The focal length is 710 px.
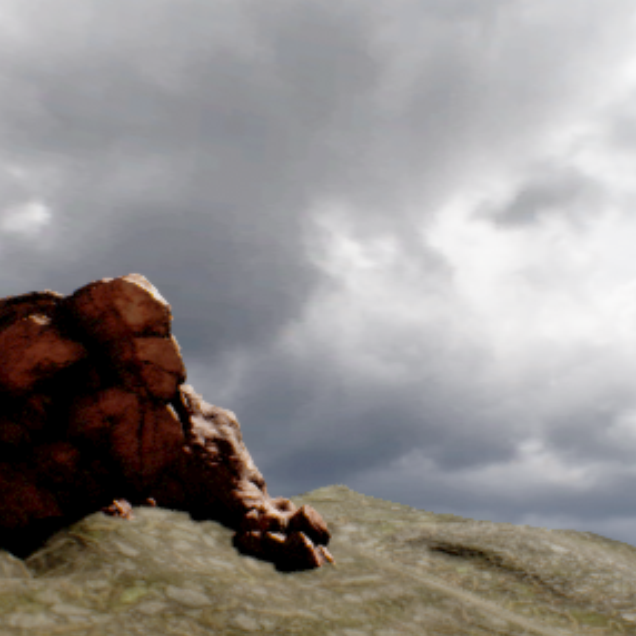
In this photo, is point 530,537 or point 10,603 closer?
point 10,603

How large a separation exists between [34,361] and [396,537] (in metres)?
32.6

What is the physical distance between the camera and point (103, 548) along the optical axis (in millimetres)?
20903

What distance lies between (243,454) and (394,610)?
9.51 meters

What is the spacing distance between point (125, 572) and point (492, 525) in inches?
1425

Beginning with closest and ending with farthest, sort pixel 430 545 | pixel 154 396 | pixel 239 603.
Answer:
pixel 239 603
pixel 154 396
pixel 430 545

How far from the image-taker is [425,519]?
69208 millimetres

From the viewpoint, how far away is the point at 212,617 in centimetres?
1816

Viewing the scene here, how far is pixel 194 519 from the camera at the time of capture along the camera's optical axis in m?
25.3

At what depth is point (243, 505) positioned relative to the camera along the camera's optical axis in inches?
1029

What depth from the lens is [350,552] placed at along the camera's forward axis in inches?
1003

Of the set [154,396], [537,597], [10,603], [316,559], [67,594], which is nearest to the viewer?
[10,603]

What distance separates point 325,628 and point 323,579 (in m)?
3.52

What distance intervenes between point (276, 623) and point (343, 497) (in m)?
61.8

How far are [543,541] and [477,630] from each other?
2937 centimetres

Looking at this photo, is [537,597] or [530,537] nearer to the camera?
[537,597]

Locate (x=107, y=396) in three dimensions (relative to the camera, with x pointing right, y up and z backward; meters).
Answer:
(-6.83, -2.69, -25.33)

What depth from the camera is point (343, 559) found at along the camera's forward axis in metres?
24.6

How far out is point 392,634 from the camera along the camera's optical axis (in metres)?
19.2

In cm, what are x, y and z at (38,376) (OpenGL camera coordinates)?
(-897, -197, -2514)

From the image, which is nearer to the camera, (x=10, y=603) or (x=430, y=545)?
(x=10, y=603)

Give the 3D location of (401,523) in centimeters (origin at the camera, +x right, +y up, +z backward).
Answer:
(662, -1550, -5347)

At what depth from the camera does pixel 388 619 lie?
2019 cm
